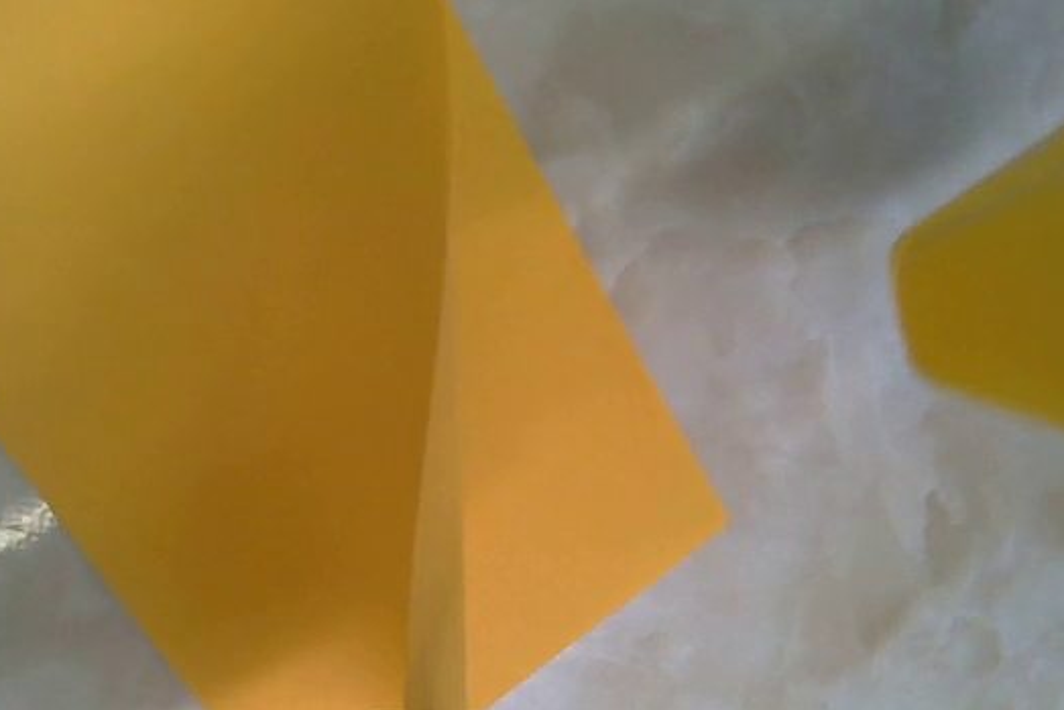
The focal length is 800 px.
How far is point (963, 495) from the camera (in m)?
0.171
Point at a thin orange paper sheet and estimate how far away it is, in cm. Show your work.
Pixel: (165, 208)
Edges: (1, 440), (484, 71)
Size in pixels = √((484 - 1)² + (440 - 71)²) = 608 px
True size ≈ 9.5 cm
Depth = focal length · true size / size in pixels = 800 · 9.5 / 608 = 12.5 cm
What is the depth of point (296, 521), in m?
0.127
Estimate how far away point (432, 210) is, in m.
0.130
